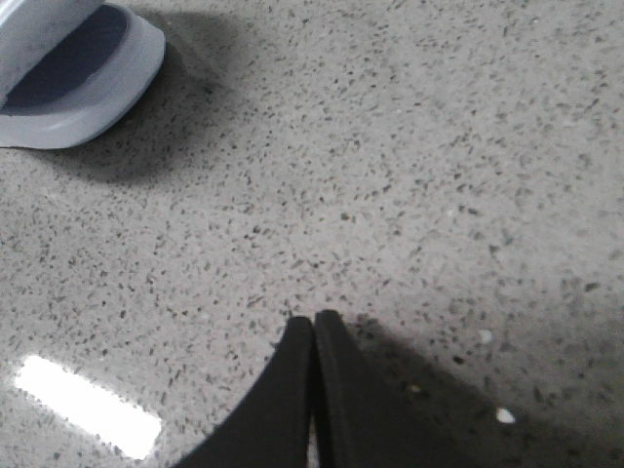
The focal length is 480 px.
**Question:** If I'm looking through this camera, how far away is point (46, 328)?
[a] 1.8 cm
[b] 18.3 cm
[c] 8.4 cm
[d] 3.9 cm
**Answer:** [b]

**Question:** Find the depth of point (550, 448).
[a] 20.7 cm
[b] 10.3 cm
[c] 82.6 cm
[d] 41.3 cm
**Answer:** [b]

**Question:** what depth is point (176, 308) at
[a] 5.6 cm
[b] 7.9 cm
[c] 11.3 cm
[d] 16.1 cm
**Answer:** [d]

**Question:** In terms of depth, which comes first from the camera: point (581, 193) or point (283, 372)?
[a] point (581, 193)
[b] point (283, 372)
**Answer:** [b]

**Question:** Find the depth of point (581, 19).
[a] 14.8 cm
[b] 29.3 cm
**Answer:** [a]

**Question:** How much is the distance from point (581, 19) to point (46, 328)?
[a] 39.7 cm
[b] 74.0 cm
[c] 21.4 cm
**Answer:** [c]

